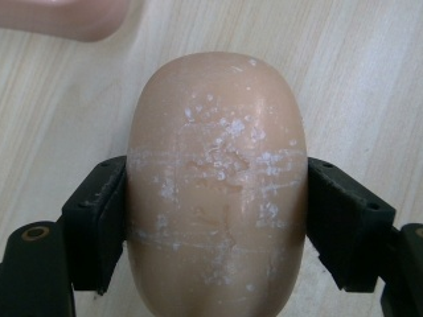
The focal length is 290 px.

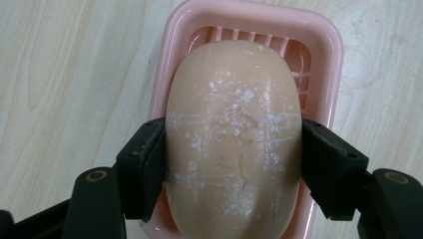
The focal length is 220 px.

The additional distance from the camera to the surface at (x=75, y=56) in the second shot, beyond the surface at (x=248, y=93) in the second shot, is 2.4 inches.
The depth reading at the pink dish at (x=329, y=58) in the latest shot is 4.0 inches.
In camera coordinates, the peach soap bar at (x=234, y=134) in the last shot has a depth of 2.9 inches.
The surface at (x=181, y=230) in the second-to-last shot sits 2.9 inches from the camera.
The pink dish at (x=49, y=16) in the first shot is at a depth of 4.8 inches.
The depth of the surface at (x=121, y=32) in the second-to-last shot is 5.7 inches.
